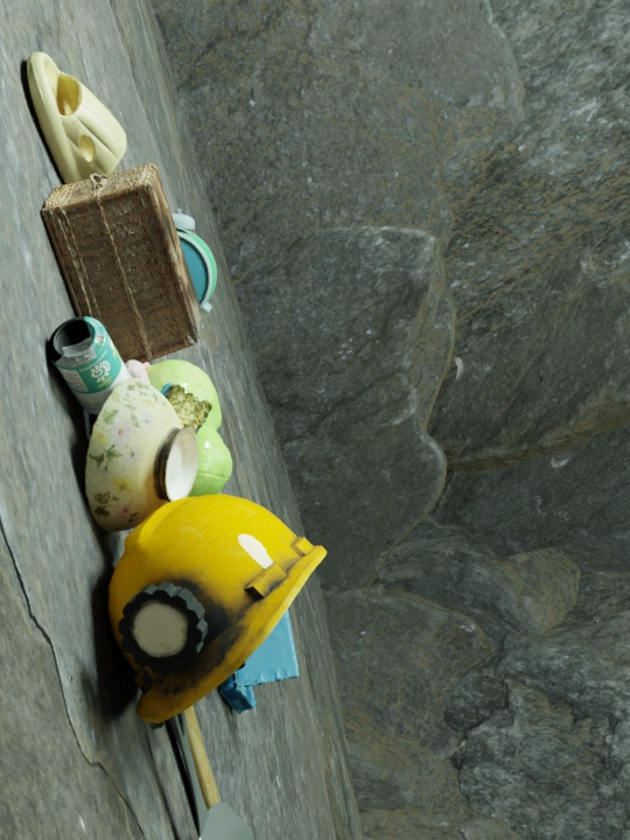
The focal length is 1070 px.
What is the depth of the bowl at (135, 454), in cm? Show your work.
Edge pixels: (134, 377), (134, 527)
True size ≈ 13.9 cm
Size in the image = 527 − 377 = 150 px
Depth = focal length × true size / size in the image = 1070 × 13.9 / 150 = 99.2 cm
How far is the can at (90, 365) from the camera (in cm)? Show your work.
Edge pixels: (58, 326), (102, 406)
True size ≈ 8.4 cm
Size in the image = √((102 − 58)² + (406 − 326)²) = 91 px
Depth = focal length × true size / size in the image = 1070 × 8.4 / 91 = 98.8 cm
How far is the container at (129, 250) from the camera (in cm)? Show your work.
Edge pixels: (94, 175), (151, 361)
True size ≈ 20.3 cm
Size in the image = √((151 − 94)² + (361 − 175)²) = 195 px
Depth = focal length × true size / size in the image = 1070 × 20.3 / 195 = 111.4 cm
